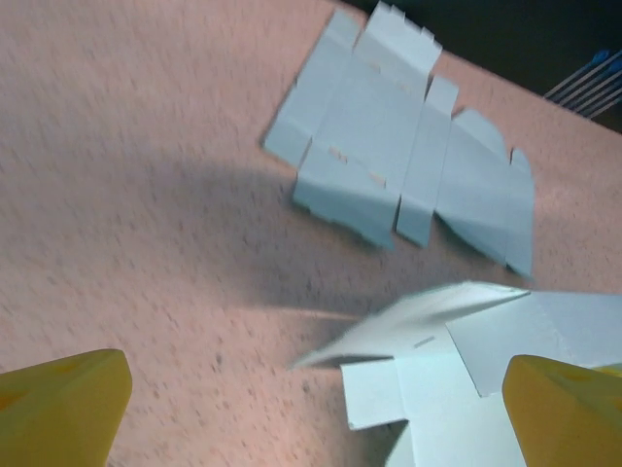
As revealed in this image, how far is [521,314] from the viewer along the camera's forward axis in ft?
0.57

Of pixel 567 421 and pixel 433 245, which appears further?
pixel 433 245

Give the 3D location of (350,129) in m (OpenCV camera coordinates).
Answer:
(0.039, -0.101, 0.373)

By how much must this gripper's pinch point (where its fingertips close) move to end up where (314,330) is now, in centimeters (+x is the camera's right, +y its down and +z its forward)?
(0.1, 3.8, 18.8)

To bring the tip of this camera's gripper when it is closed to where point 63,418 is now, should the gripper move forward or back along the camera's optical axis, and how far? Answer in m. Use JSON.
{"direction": "back", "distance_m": 0.022}

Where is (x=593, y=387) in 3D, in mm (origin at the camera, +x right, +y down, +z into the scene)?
(54, 29, 71)

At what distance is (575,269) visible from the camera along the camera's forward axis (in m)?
0.45

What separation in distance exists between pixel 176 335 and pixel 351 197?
0.608 ft

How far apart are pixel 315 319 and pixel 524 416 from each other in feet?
0.67

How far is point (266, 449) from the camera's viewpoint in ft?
0.78

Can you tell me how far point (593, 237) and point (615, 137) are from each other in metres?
0.27

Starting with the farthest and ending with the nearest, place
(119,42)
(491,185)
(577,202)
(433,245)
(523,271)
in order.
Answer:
(577,202) → (491,185) → (523,271) → (433,245) → (119,42)

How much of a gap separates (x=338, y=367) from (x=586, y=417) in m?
0.22

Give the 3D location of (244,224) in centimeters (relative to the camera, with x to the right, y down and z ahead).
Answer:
(-5.0, -0.7, 28.8)

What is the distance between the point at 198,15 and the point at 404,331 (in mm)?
327

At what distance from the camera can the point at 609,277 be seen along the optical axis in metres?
0.48

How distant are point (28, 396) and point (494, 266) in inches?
15.98

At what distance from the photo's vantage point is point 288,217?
30.7cm

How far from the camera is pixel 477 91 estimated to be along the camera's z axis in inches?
19.88

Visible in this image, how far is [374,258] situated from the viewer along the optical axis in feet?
1.08

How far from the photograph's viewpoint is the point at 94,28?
0.29m

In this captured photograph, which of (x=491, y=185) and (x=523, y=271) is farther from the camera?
(x=491, y=185)

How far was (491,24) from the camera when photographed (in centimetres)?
47.2

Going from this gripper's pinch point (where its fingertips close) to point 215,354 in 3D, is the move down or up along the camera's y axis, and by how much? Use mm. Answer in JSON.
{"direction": "down", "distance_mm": 45}

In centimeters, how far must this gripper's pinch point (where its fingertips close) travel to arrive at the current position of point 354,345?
14.3

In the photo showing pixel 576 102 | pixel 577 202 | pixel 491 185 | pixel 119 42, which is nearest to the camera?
pixel 119 42

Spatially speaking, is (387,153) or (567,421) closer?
(567,421)
